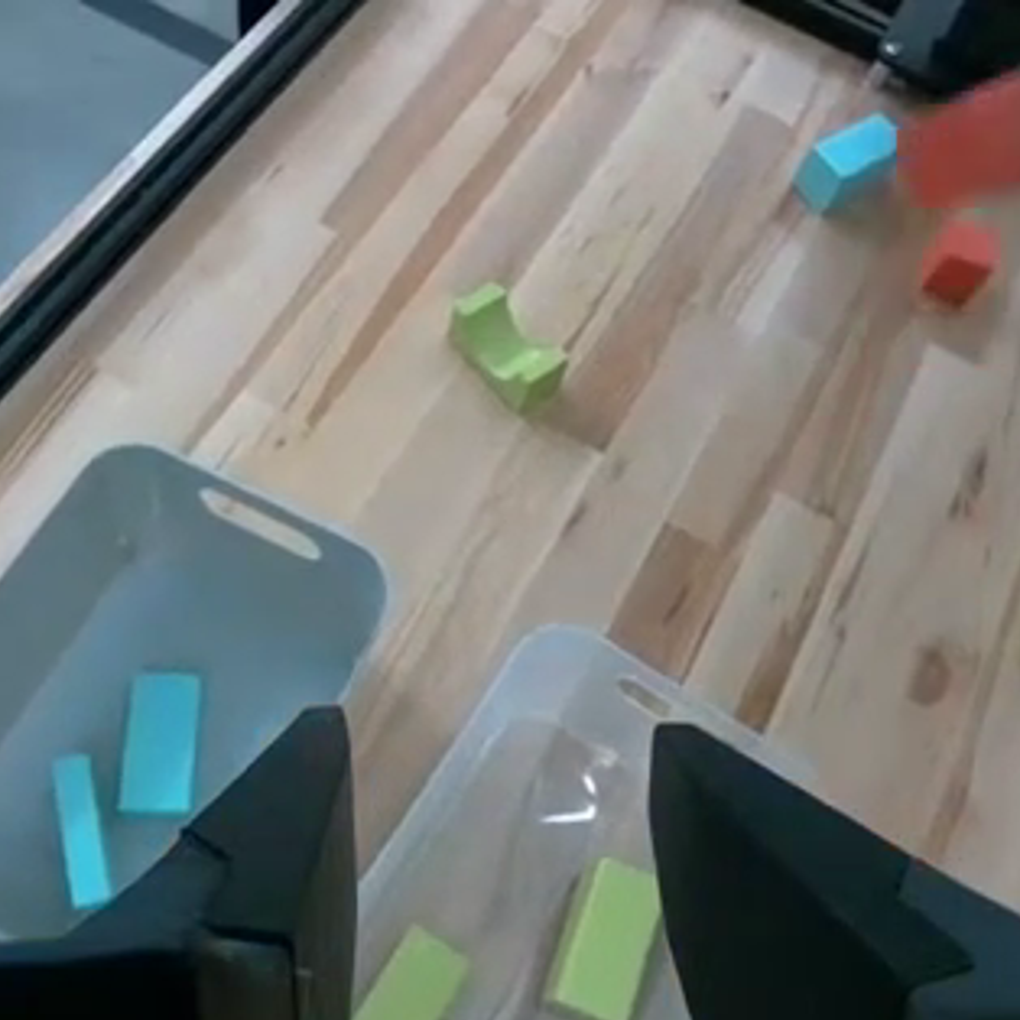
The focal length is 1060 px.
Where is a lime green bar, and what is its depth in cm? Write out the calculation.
Location: (609, 930)
Opposite edges: (586, 1017), (627, 866)
Size in pixels = √((627 − 586)² + (1017 − 866)²) = 156 px
Actual size ≈ 6.1 cm
Depth = focal length × actual size / size in pixels = 1060 × 6.1 / 156 = 41.4 cm
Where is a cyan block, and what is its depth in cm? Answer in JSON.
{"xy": [849, 164], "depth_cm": 62.3}
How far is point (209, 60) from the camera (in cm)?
180.4
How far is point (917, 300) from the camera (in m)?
0.626
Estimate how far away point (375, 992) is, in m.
0.419
